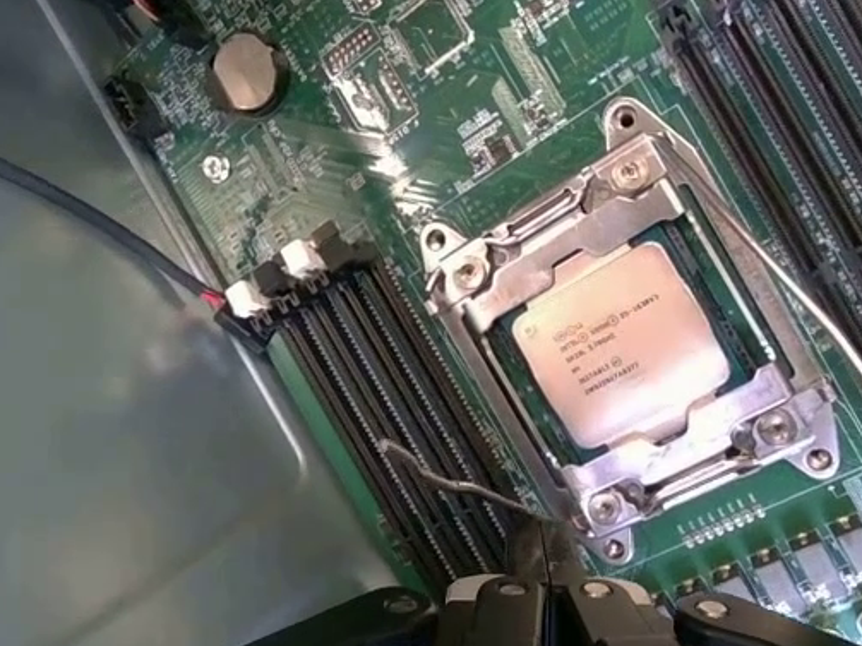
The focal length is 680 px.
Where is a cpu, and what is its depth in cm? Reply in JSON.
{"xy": [621, 345], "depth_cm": 16.3}
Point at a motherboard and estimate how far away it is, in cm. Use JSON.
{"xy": [451, 95], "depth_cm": 17.2}
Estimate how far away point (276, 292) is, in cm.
17.8
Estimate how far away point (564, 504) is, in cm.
18.0
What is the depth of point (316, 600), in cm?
17.3
